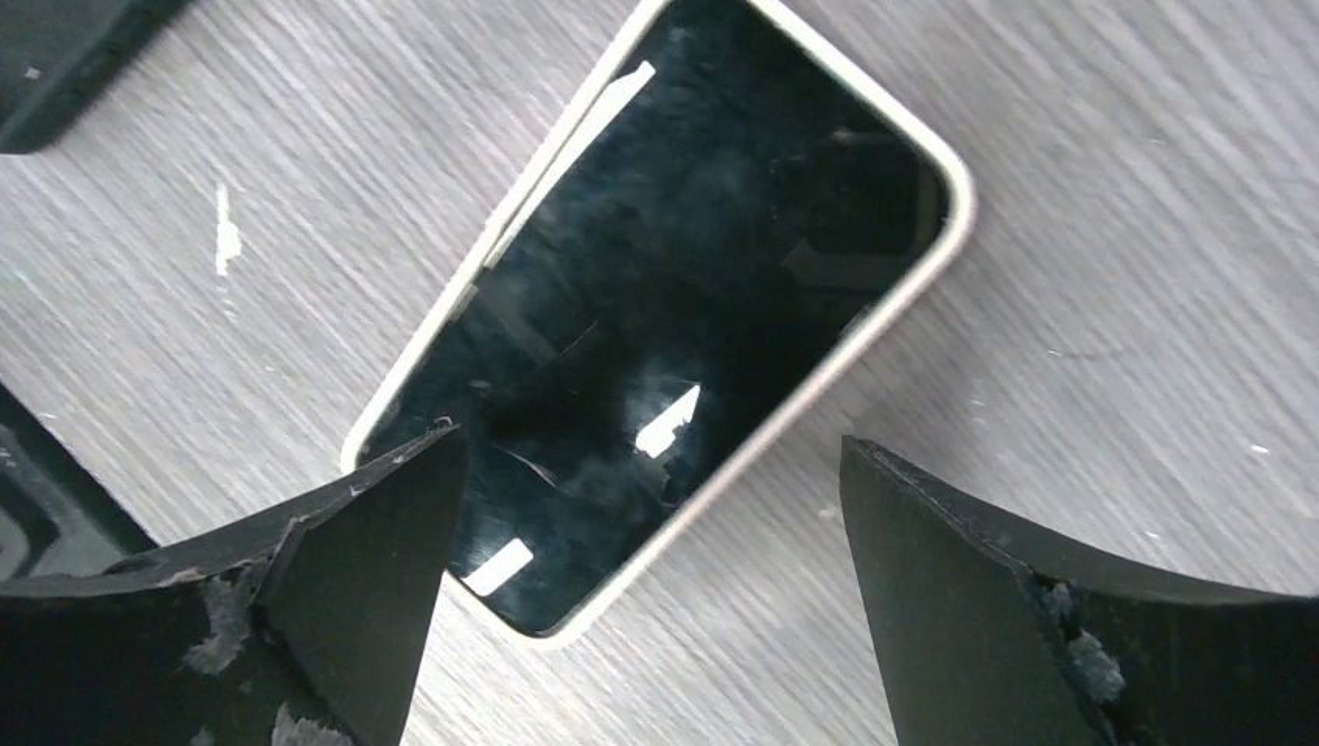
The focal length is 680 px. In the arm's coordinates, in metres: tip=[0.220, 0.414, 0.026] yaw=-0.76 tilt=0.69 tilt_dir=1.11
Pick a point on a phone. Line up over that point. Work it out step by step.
Phone: pixel (730, 218)
Spot straight below the gripper: (651, 448)
Gap right in the picture ≈ 0.017 m
Gap up in the picture ≈ 0.051 m
Picture right, in the arm's axes = (cos(yaw), sin(yaw)) = (cos(-0.76), sin(-0.76)) = (0.725, -0.689)
Picture up, in the arm's axes = (-sin(yaw), cos(yaw)) = (0.689, 0.725)
Move = gap right × picture right + gap up × picture up = 0.017 × (0.725, -0.689) + 0.051 × (0.689, 0.725) = (0.047, 0.025) m
New position = tip + move = (0.220, 0.414) + (0.047, 0.025) = (0.267, 0.439) m
Length of the move = √(0.047² + 0.025²) = 0.053 m
Already lined up (within 0.02 m)? 0.053 ≥ 0.02, so no
